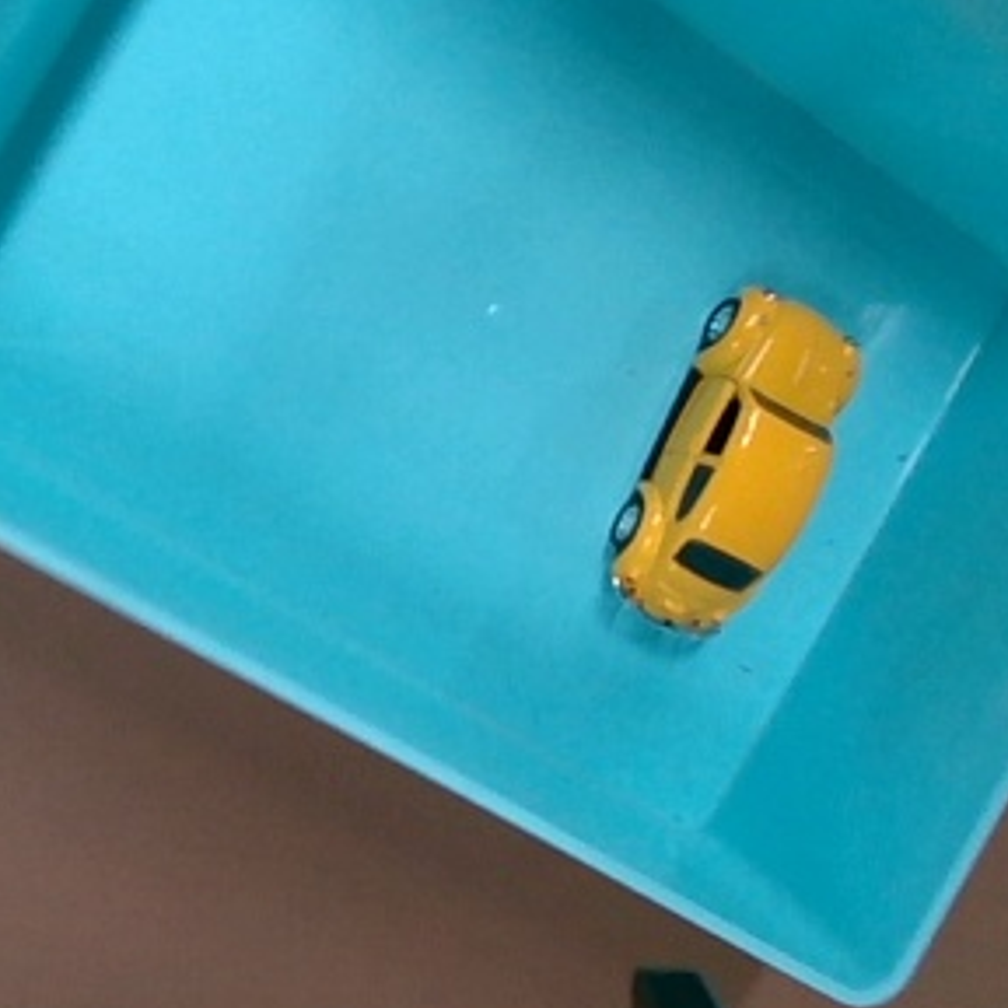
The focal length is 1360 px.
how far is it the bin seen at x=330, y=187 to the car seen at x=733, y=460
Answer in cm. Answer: ~14.2 centimetres.
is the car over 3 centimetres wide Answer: Yes.
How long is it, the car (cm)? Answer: ~10.6 centimetres.
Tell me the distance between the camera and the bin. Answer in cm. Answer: ~39.8 centimetres.
